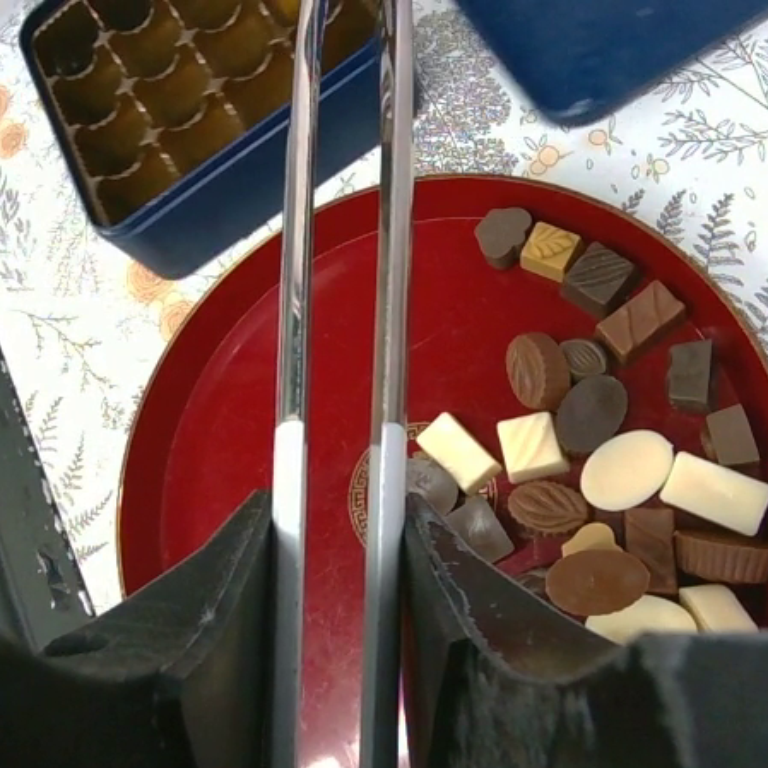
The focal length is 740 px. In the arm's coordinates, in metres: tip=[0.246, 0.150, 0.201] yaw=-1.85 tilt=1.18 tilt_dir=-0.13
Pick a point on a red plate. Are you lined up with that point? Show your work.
Red plate: at (197, 466)
Where the gripper would land if lowered straight down: (338, 509)
Offset right in the image ≈ -0.153 m
Offset up in the image ≈ 0.061 m
Image right, in the arm's axes = (cos(yaw), sin(yaw)) = (cos(-1.85), sin(-1.85)) = (-0.276, -0.961)
Image up, in the arm's axes = (-sin(yaw), cos(yaw)) = (0.961, -0.276)
Move = offset right × image right + offset up × image up = -0.153 × (-0.276, -0.961) + 0.061 × (0.961, -0.276) = (0.101, 0.130) m
Goal = tip + move = (0.246, 0.150) + (0.101, 0.130) = (0.347, 0.280) m
Length of the move = √(0.101² + 0.130²) = 0.165 m
Lined up (within 0.02 m)? 0.165 ≥ 0.02, so no
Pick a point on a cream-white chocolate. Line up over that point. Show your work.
Cream-white chocolate: at (710, 491)
Where the gripper would land if lowered straight down: (338, 509)
Offset right in the image ≈ 0.087 m
Offset up in the image ≈ 0.028 m
Image right, in the arm's axes = (cos(yaw), sin(yaw)) = (cos(-1.85), sin(-1.85)) = (-0.276, -0.961)
Image up, in the arm's axes = (-sin(yaw), cos(yaw)) = (0.961, -0.276)
Move = offset right × image right + offset up × image up = 0.087 × (-0.276, -0.961) + 0.028 × (0.961, -0.276) = (0.003, -0.091) m
Goal = tip + move = (0.246, 0.150) + (0.003, -0.091) = (0.249, 0.059) m
Length of the move = √(0.003² + (-0.091)²) = 0.091 m
Lined up already (within 0.02 m)? 0.091 ≥ 0.02, so no
